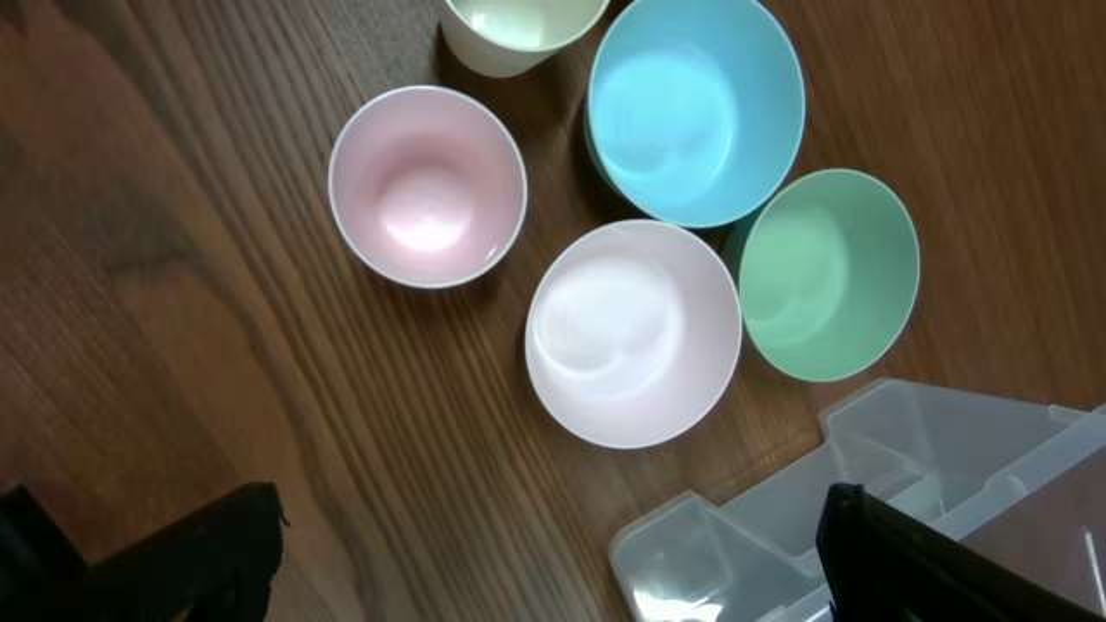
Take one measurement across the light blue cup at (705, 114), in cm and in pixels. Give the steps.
Physical size: about 11.4 cm
Edges: (588, 114), (804, 114)
Size in the image = 804 - 588 = 216 px
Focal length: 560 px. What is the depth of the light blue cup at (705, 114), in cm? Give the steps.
Depth = focal length * physical size / size in the image = 560 * 11.4 / 216 = 29.6 cm
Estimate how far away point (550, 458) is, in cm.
33.6
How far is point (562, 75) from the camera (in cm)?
30.6
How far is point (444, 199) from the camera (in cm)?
29.8
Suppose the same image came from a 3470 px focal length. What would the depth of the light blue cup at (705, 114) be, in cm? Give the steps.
Depth = focal length * physical size / size in the image = 3470 * 11.4 / 216 = 183.1 cm
